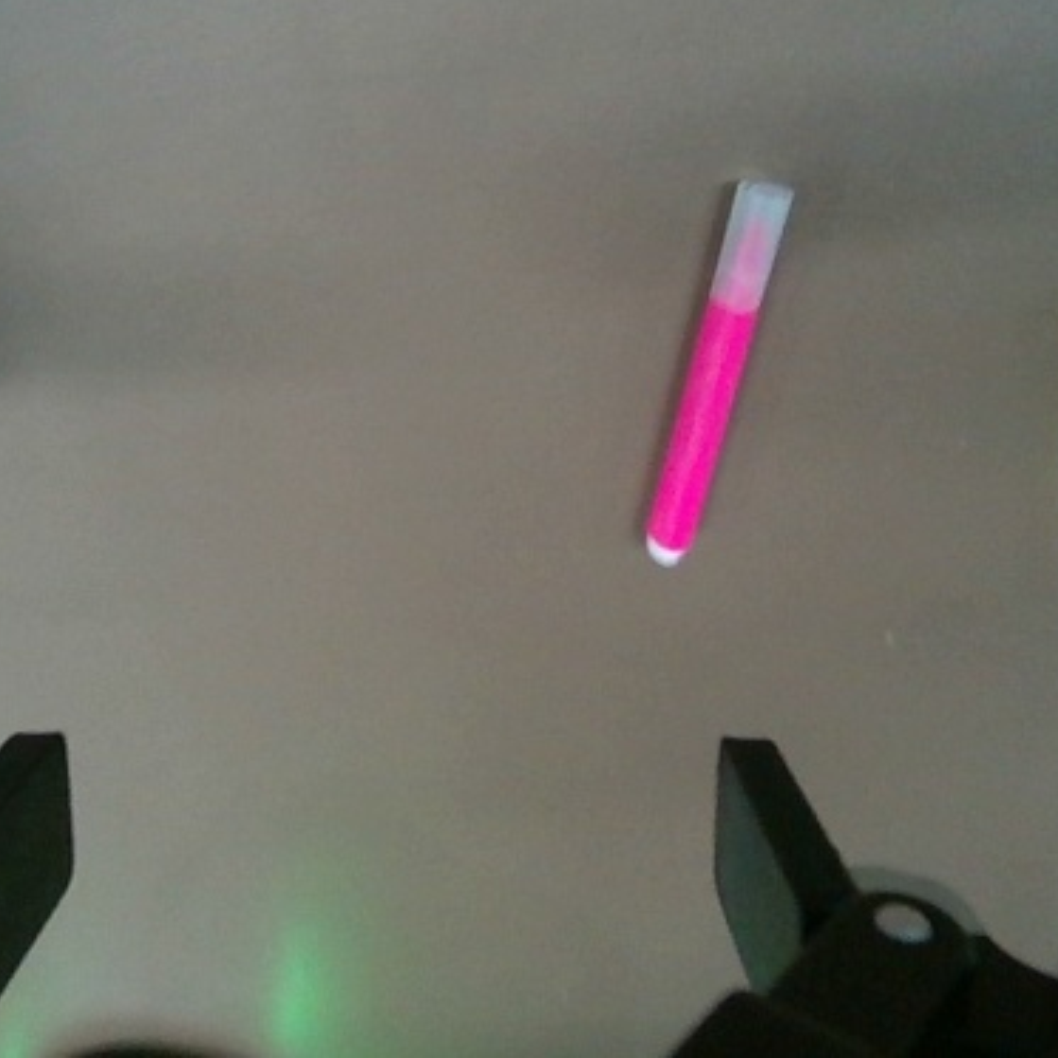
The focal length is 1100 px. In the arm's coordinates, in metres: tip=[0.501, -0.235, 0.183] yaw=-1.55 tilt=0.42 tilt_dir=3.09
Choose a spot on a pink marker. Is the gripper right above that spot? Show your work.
Pink marker: at (710, 407)
Where the gripper would land: (443, 293)
Offset right in the image ≈ 0.081 m
Offset up in the image ≈ -0.037 m
Image right, in the arm's axes = (cos(yaw), sin(yaw)) = (cos(-1.55), sin(-1.55)) = (0.021, -1.000)
Image up, in the arm's axes = (-sin(yaw), cos(yaw)) = (1.000, 0.021)
Move = offset right * image right + offset up * image up = 0.081 * (0.021, -1.000) + (-0.037) * (1.000, 0.021) = (-0.035, -0.082) m
Target = tip + move = (0.501, -0.235) + (-0.035, -0.082) = (0.466, -0.317) m
Distance to move = sqrt((-0.035)^2 + (-0.082)^2) = 0.089 m
Lined up (within 0.02 m)? 0.089 >= 0.02, so no
